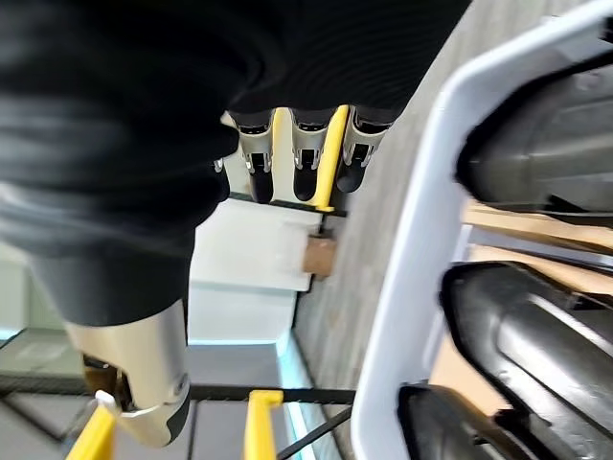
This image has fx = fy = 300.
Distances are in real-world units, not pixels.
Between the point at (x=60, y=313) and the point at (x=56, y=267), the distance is 0.015 metres.
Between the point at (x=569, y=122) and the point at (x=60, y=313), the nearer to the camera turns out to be the point at (x=60, y=313).
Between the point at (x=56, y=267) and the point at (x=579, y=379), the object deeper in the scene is the point at (x=579, y=379).
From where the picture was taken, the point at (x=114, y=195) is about 0.054 metres away.
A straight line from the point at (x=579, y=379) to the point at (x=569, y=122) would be 0.193 metres long.
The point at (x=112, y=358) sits 0.074 metres from the camera.
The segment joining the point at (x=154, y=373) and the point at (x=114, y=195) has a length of 0.049 metres.
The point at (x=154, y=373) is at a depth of 0.079 metres.
